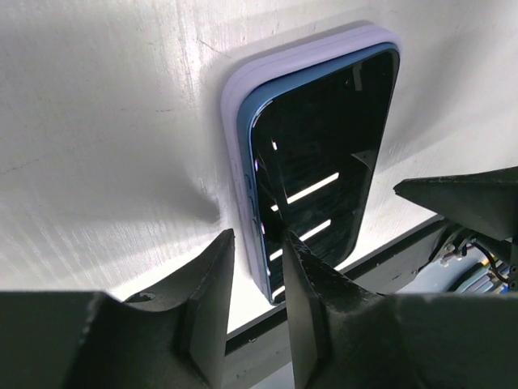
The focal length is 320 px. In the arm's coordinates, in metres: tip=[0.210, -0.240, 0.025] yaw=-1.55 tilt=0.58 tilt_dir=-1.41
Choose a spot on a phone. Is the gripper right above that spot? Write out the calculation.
Phone: at (304, 131)
Going straight down, the gripper lands at: (255, 239)
Offset right in the image ≈ 0.022 m
Offset up in the image ≈ 0.053 m
Image right, in the arm's axes = (cos(yaw), sin(yaw)) = (cos(-1.55), sin(-1.55)) = (0.021, -1.000)
Image up, in the arm's axes = (-sin(yaw), cos(yaw)) = (1.000, 0.021)
Move = offset right * image right + offset up * image up = 0.022 * (0.021, -1.000) + 0.053 * (1.000, 0.021) = (0.053, -0.021) m
New position = tip + move = (0.210, -0.240) + (0.053, -0.021) = (0.263, -0.261) m
Distance to move = sqrt(0.053^2 + (-0.021)^2) = 0.057 m
Lined up (within 0.02 m)? 0.057 >= 0.02, so no
